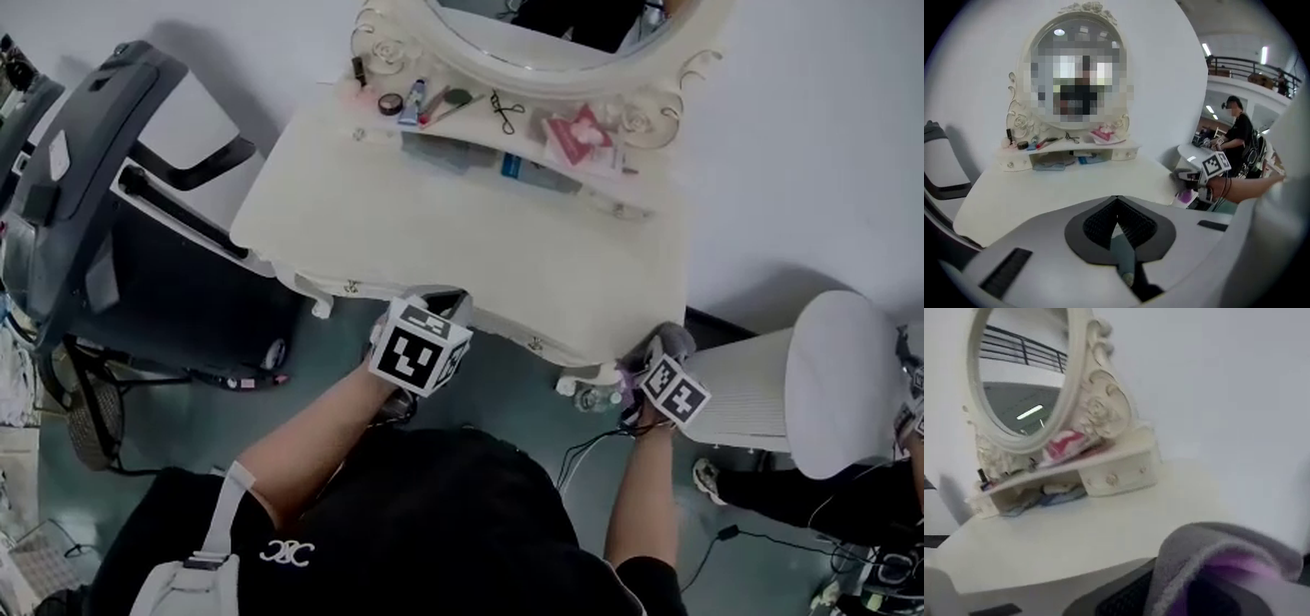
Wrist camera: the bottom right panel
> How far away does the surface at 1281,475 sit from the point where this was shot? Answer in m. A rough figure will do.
0.37 m
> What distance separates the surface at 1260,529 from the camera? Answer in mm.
450 mm
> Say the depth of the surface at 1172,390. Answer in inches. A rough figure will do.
16 in
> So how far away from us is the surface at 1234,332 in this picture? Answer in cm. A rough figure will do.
32 cm
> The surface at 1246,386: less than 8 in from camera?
no
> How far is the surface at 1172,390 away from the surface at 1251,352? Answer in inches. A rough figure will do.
10 in
